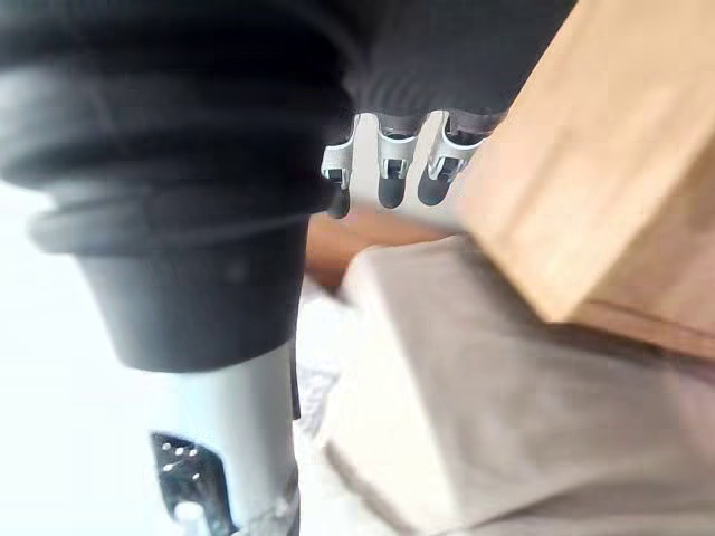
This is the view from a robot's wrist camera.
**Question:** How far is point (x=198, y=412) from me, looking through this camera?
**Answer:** 6.2 cm.

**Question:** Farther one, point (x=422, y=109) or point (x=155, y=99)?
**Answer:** Point (x=422, y=109).

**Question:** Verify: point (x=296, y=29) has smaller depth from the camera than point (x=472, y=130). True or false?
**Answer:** True.

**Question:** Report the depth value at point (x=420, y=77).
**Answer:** 6.9 cm.

